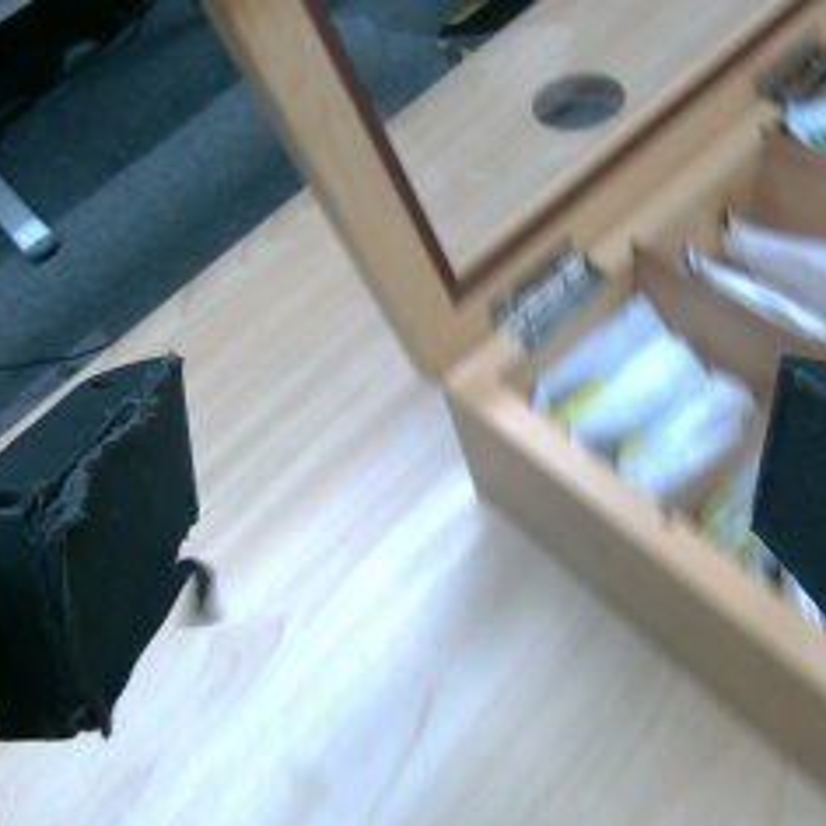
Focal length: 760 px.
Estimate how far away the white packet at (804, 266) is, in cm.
25.3
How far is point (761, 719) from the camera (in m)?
0.219
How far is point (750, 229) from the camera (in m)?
0.288
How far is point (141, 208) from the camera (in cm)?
156.1
